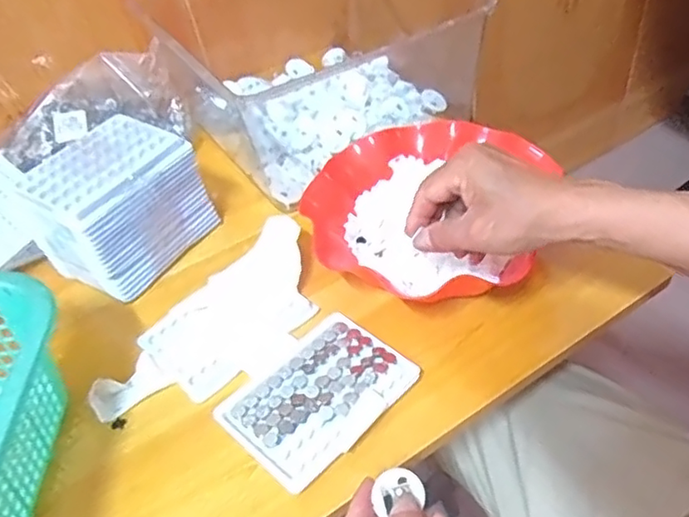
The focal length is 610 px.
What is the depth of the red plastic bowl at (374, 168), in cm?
57.5
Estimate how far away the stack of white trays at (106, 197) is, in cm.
56.7
